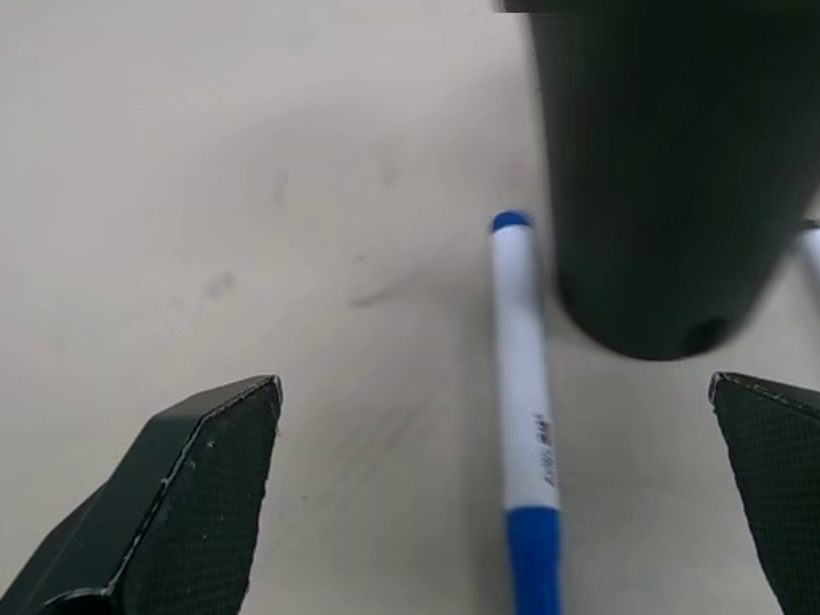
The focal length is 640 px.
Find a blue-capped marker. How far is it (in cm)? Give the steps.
Position in the image: (526, 418)
Edges: (502, 434), (551, 431)
Span in the image = √((551 − 502)² + (434 − 431)²) = 49 px
Actual span ≈ 1.3 cm
Distance from the camera = focal length × actual span / span in the image = 640 × 1.3 / 49 = 17.0 cm
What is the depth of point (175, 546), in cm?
6.5
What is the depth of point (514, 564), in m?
0.14
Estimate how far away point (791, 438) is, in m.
0.08
